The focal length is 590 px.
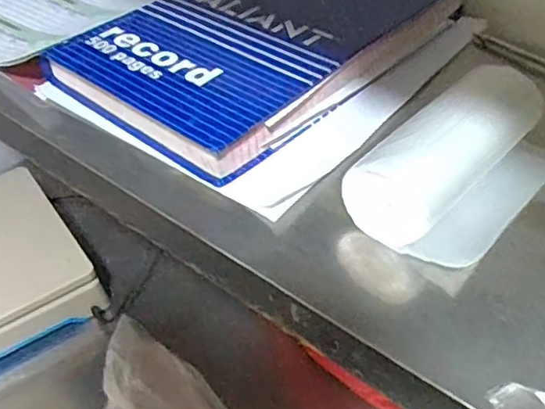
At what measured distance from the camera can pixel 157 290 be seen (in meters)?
0.667

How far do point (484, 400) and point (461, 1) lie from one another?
1.118 ft

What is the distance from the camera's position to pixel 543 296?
28.5 cm

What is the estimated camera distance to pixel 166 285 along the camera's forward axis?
0.667m

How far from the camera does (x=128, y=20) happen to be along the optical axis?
0.421m

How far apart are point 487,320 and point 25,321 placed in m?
0.476

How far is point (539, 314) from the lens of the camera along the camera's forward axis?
0.278 m

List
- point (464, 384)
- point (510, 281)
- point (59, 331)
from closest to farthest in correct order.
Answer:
point (464, 384), point (510, 281), point (59, 331)

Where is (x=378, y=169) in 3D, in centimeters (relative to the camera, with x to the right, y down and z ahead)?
(5.3, -1.8, 29.1)

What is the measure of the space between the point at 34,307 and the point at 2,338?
0.138ft

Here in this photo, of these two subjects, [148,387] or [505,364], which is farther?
[148,387]

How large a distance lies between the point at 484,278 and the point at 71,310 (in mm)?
464

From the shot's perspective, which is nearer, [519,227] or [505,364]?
[505,364]

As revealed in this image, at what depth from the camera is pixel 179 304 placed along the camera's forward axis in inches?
26.00

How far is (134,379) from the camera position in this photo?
1.755 ft

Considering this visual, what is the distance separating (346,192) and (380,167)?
0.87 inches

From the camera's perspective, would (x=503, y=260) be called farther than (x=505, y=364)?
Yes

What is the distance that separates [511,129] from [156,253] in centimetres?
47.4

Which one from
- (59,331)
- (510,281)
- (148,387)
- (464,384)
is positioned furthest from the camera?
(59,331)

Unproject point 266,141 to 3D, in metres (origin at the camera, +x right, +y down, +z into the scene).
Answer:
(-0.003, -0.039, 0.360)

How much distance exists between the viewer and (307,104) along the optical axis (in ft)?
1.236

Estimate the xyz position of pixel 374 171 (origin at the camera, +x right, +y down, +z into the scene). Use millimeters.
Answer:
(52, -16, 291)

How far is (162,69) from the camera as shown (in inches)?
15.27
